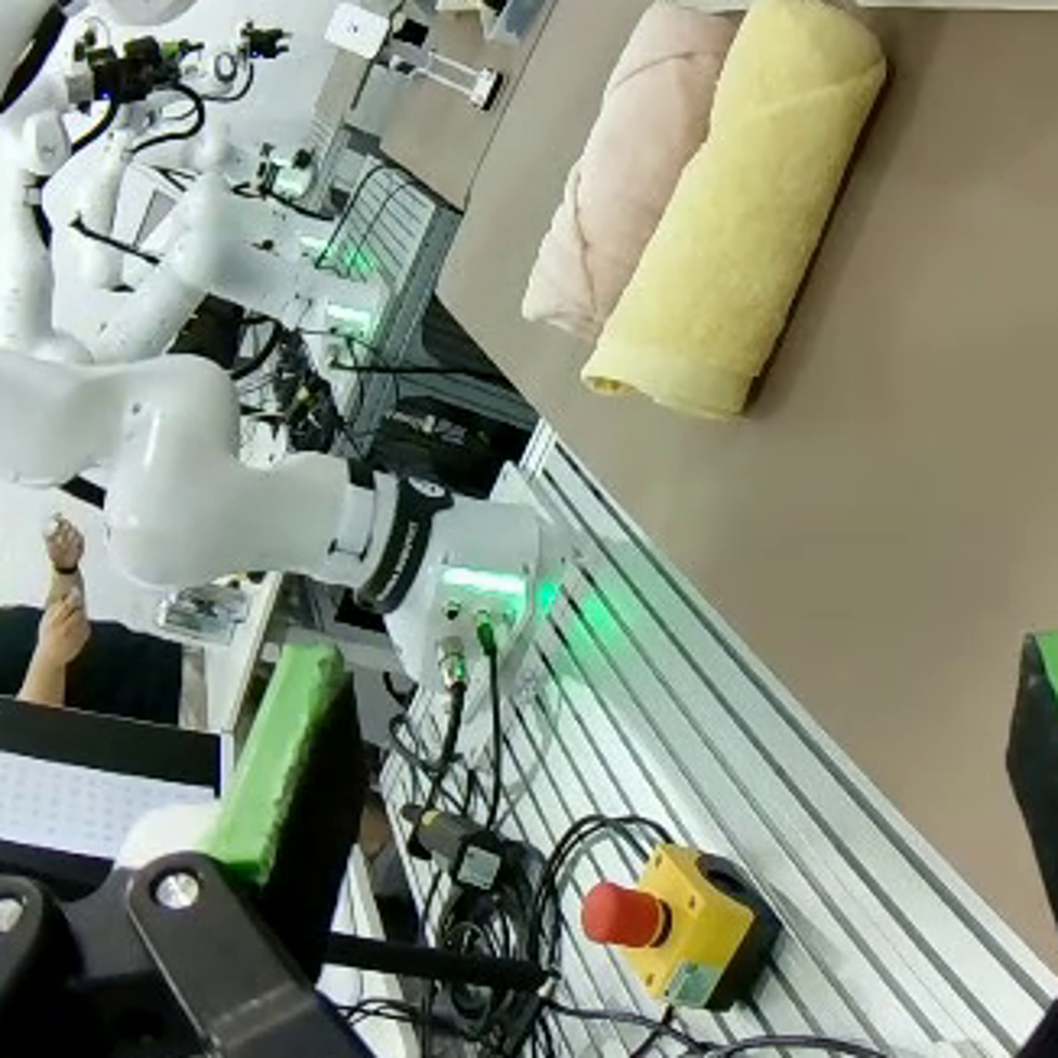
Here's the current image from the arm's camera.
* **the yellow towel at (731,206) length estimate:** 21.2cm.
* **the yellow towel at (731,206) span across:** 7.7cm.
